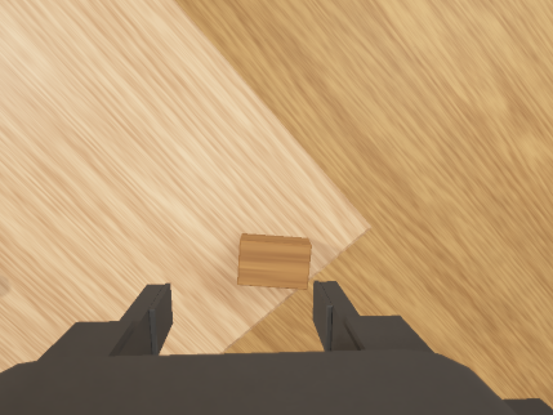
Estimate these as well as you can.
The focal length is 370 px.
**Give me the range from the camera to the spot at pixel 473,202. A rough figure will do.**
Approximately 940 millimetres

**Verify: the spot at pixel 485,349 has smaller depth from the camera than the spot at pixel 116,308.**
Nope

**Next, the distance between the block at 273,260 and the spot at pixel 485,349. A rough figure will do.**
Approximately 1049 millimetres

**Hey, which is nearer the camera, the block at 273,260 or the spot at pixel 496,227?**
The block at 273,260

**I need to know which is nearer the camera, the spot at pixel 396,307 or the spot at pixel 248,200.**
The spot at pixel 248,200

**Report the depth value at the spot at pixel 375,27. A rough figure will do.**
Approximately 879 millimetres

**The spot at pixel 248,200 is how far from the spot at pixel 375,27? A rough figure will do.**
Approximately 822 millimetres

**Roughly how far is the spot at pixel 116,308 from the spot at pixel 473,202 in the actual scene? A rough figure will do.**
Approximately 938 millimetres

